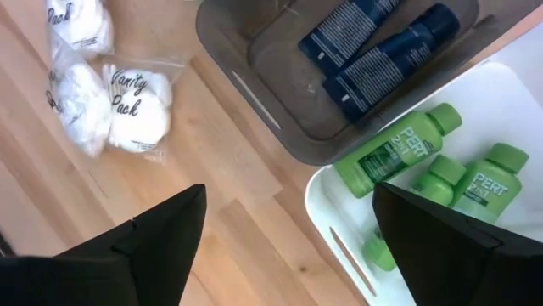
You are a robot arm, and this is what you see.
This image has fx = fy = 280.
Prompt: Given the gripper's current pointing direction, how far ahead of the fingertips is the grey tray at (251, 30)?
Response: Approx. 7.0 inches.

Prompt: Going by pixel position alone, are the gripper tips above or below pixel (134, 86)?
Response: Below.

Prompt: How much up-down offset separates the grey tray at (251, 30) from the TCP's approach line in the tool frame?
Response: 2.8 inches up.

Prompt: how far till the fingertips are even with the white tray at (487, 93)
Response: Approx. 5.1 inches.

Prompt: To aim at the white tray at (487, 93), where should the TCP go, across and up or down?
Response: 6.5 inches to the right, 0.9 inches up.

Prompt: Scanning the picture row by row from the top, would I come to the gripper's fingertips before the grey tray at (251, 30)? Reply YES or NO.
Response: NO.

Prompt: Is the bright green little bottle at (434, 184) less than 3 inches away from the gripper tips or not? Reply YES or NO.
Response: NO.

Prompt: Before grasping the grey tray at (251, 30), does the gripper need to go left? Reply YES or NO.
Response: YES.

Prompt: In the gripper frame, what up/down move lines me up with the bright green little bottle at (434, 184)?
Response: 1.5 inches down.

